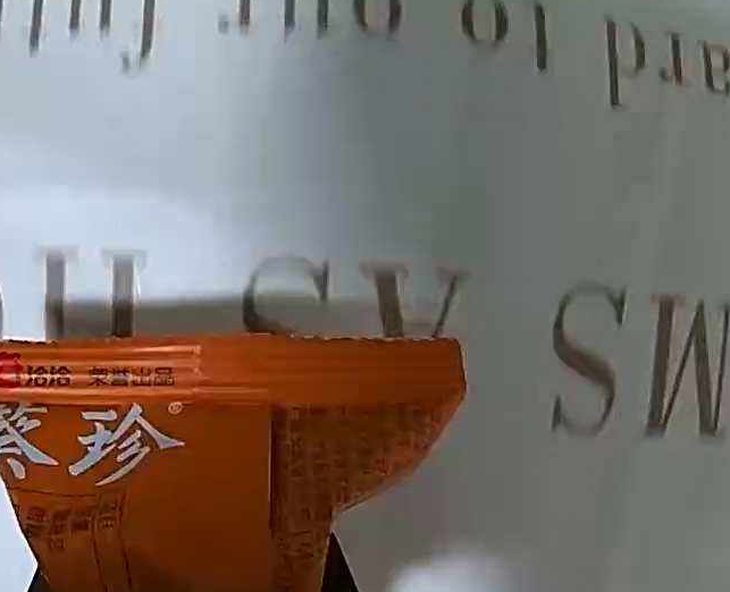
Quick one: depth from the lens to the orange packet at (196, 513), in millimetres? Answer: 75 mm.
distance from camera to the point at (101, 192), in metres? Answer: 0.126 m.
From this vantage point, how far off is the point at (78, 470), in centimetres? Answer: 7.0 cm.
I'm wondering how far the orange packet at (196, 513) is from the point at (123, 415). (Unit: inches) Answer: 0.6 in.
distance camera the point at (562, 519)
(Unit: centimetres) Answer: 13.8 cm.
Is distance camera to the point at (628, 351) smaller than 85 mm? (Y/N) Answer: N.
